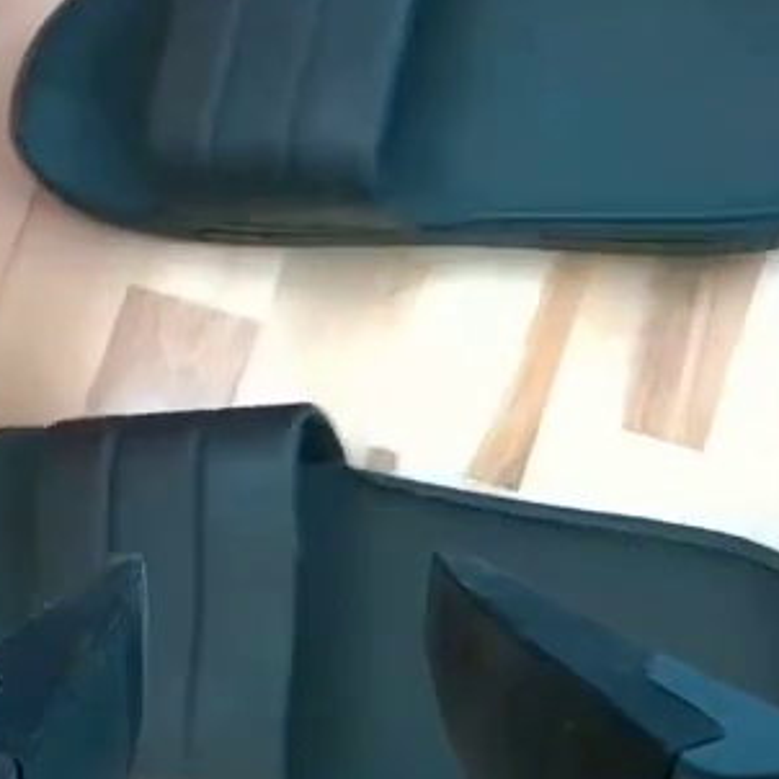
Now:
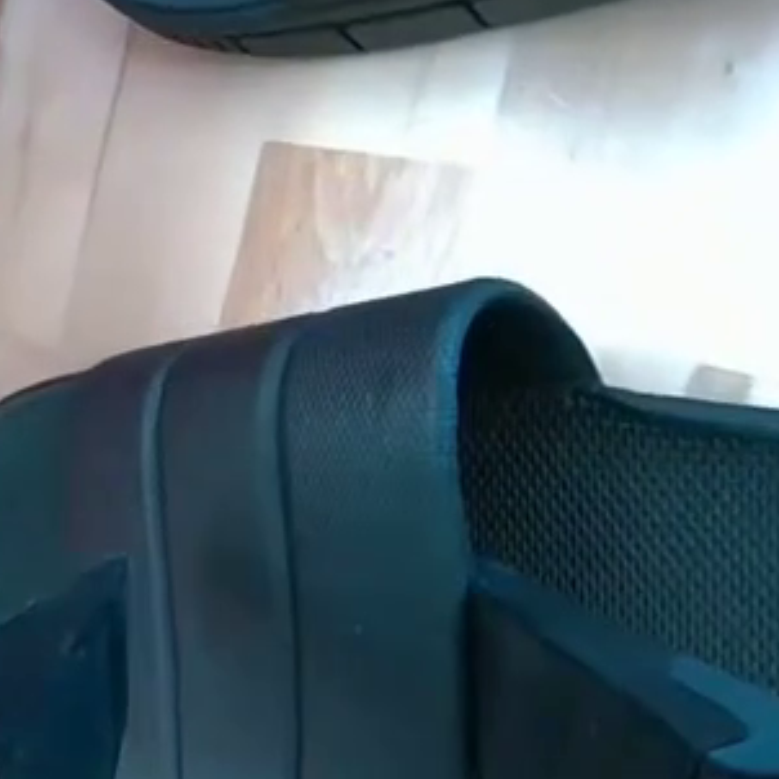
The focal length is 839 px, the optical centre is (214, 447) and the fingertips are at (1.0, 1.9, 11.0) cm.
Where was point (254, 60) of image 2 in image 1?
[123, 230]
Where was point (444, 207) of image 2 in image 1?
[241, 343]
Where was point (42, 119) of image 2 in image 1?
out of view
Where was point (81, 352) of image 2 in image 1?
out of view
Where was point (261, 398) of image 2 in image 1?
[185, 464]
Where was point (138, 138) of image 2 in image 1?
[36, 263]
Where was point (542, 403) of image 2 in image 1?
[316, 473]
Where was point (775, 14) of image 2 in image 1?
[413, 270]
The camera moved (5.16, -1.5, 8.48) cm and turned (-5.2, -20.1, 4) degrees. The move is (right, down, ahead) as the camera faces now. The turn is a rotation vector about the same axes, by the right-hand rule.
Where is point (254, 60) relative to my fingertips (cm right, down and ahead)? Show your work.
Same point in image 1: (123, 230)
Lens distortion: small
Without the rotation = (123, 230) rotated by (5.2, 20.1, -4) degrees = (405, 137)
Disparity in x = 405 - 254 = 151 px
Pixels from centre = 405 - 214 = 191 px
Depth = (focal length * move right - pixels from centre * move ahead) / disparity = (839 * 5.16 - 191 * 8.48) / 151 = (4329.24 - 1619.68) / 151 = 2709.56 / 151 = 17.9 cm
Right of the camera = (x - centre x) * depth / focal length = (254 - 214) * 17.9 / 839 = 0.9 cm
Down from the camera = (y - centre y) * depth / focal length = (60 - 447) * 17.9 / 839 = -8.3 cm
From the fingertips = (right, down, depth) - fingertips = (0.9, -8.3, 17.9) - (1.0, 1.9, 11.0) = (-0.1, -10.2, 6.9) cm
Is that point where the fingertips would close? no
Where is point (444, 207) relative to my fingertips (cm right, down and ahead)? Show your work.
Same point in image 1: (241, 343)
Lens distortion: small
Without the rotation = (241, 343) rotated by (5.2, 20.1, -4) degrees = (544, 240)
Disparity in x = 544 - 444 = 100 px
Pixels from centre = 544 - 214 = 330 px
Depth = (focal length * move right - pixels from centre * move ahead) / disparity = (839 * 5.16 - 330 * 8.48) / 100 = (4329.24 - 2798.4) / 100 = 1530.84 / 100 = 15.3 cm
Right of the camera = (x - centre x) * depth / focal length = (444 - 214) * 15.3 / 839 = 4.2 cm
Down from the camera = (y - centre y) * depth / focal length = (207 - 447) * 15.3 / 839 = -4.4 cm
From the fingertips = (right, down, depth) - fingertips = (4.2, -4.4, 15.3) - (1.0, 1.9, 11.0) = (3.2, -6.3, 4.3) cm
Is that point where the fingertips would close? no
